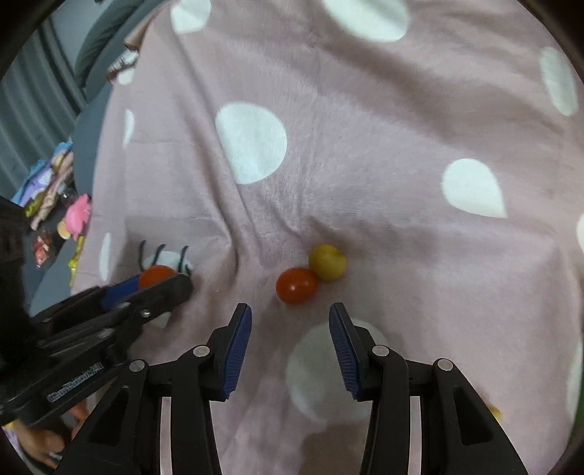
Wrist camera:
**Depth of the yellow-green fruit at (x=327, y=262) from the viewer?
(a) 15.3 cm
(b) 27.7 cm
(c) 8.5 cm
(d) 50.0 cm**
a

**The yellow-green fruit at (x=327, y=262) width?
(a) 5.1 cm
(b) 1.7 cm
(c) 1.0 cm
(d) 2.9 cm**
d

